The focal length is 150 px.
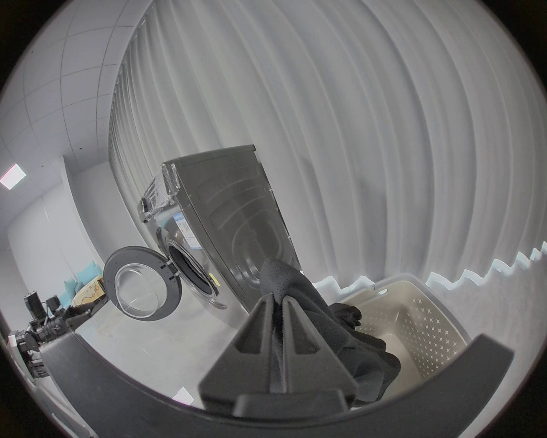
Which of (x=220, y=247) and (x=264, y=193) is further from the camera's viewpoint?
(x=264, y=193)

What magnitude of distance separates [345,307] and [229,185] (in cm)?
48.6

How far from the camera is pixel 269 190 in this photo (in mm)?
646

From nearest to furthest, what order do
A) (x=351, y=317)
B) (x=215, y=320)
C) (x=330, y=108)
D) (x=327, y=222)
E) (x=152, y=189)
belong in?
1. (x=351, y=317)
2. (x=152, y=189)
3. (x=330, y=108)
4. (x=327, y=222)
5. (x=215, y=320)

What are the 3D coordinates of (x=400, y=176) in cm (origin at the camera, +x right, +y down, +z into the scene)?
(43.0, -14.4, 39.4)

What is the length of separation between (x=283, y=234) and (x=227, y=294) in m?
0.364

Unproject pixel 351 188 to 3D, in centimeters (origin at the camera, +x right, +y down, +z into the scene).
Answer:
(31.0, -12.2, 54.5)

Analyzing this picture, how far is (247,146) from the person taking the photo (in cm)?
55.7

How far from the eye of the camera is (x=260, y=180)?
1.964 feet

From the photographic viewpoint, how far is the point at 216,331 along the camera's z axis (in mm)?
744

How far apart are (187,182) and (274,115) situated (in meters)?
0.442

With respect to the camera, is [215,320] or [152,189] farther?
[215,320]

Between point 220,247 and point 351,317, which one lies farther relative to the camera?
point 220,247

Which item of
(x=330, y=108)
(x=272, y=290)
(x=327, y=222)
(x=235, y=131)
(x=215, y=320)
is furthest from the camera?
(x=215, y=320)

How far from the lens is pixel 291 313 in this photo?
7.0 cm

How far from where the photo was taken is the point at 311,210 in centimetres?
68.0

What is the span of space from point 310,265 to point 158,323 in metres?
1.365

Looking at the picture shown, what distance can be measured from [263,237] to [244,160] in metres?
0.303

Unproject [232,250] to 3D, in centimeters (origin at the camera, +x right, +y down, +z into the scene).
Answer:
(-12.5, 9.7, 43.5)

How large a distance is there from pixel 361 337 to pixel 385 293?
16.3 centimetres

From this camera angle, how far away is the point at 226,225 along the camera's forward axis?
42.9 cm

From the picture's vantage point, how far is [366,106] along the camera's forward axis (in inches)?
13.12

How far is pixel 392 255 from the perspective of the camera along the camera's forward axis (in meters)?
0.505
